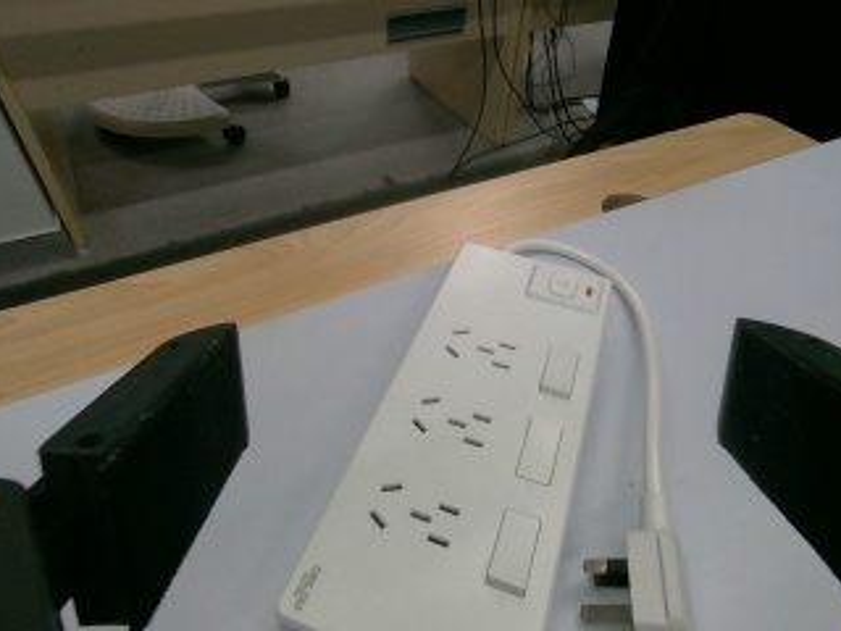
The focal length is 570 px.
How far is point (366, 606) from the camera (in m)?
0.188
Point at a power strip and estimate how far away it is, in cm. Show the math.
Pixel: (455, 435)
Edges: (366, 433), (573, 474)
Span in pixels = √((573 - 366)² + (474 - 433)²) = 211 px
Real span ≈ 8.4 cm
Distance from the camera = focal length · real span / span in pixels = 570 · 8.4 / 211 = 22.7 cm
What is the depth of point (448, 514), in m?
0.211
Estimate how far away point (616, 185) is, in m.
0.467
